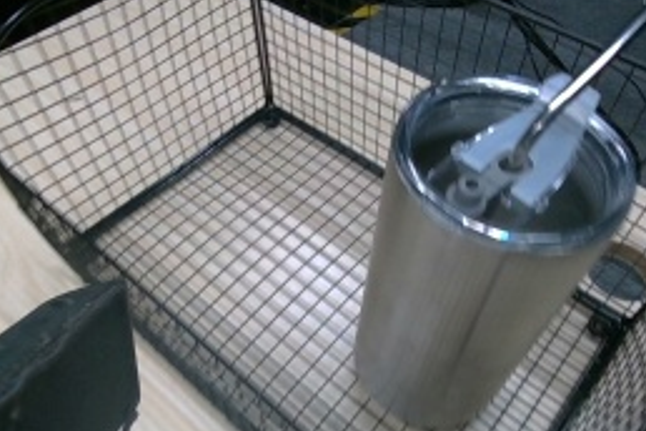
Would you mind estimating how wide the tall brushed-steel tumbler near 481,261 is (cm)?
~7.6 centimetres
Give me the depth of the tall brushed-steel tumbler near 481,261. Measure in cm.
~17.8 centimetres
